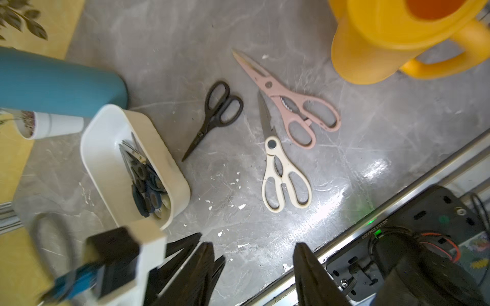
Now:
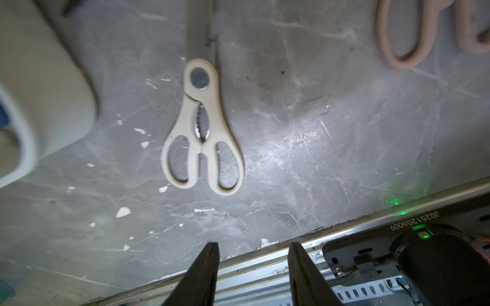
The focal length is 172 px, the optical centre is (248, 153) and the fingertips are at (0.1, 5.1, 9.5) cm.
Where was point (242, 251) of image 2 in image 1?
[273, 277]
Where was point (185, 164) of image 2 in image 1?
[230, 215]
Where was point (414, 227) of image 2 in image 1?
[375, 232]
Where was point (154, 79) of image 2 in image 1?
[213, 175]
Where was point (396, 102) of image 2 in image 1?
[322, 160]
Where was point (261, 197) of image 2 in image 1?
[274, 229]
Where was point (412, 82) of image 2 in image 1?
[325, 151]
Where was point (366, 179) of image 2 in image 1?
[330, 205]
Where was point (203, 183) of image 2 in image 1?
[240, 226]
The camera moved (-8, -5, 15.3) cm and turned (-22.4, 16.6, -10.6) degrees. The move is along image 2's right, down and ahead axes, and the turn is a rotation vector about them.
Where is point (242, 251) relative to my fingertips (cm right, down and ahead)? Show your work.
Same point in image 1: (273, 277)
Lens distortion: small
Corrected for the turn = (273, 277) rotated by (22.4, -16.6, 10.6) degrees = (208, 193)
Shift in y = 193 - 251 = -58 px
Pixels from centre = 193 - 153 = 40 px
Depth = (focal length * move down - pixels from centre * move ahead) / shift = (172 * (-5) - 40 * 15.3) / (-58) = (-860 - 612) / (-58) = -1472 / (-58) = 25.4 cm
Right of the camera ~ -0.9 cm
Down from the camera ~ 13.5 cm
Offset = (right, down, depth) - fingertips = (-0.9, 13.5, 25.4) - (0.1, 5.1, 9.5) = (-1.0, 8.4, 15.9) cm
If I closed now, would that point be between the fingertips? no
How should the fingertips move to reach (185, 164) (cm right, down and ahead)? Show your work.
Same point in image 1: (230, 215)
Lens distortion: small, but non-square pixels can throw off triangulation
Depth by eye ~ 19.4 cm
Right of the camera = (x - centre x) * depth / focal length = (185 - 248) * 19.4 / 172 = -7.1 cm
Down from the camera = (y - centre y) * depth / focal length = (164 - 153) * 19.4 / 172 = 1.2 cm
Offset = (right, down, depth) - fingertips = (-7.1, 1.2, 19.4) - (0.1, 5.1, 9.5) = (-7.2, -3.9, 9.9) cm
If I closed now, would that point be between the fingertips? no
